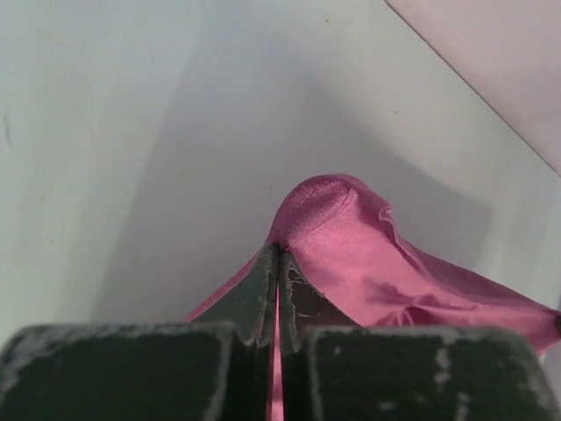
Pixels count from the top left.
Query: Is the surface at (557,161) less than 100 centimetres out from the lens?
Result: yes
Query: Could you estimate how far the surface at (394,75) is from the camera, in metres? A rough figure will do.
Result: The z-distance from the camera to the surface at (394,75) is 0.38 metres.
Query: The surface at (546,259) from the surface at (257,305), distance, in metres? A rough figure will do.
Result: Measured in 3D, the distance from the surface at (546,259) to the surface at (257,305) is 0.75 metres.
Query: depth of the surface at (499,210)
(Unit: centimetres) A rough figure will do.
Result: The distance between the lens and the surface at (499,210) is 54 centimetres.
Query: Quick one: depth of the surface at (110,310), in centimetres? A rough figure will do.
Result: Measured from the camera, the surface at (110,310) is 25 centimetres away.
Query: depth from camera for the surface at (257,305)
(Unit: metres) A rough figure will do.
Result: Seen from the camera, the surface at (257,305) lies at a depth of 0.09 metres.
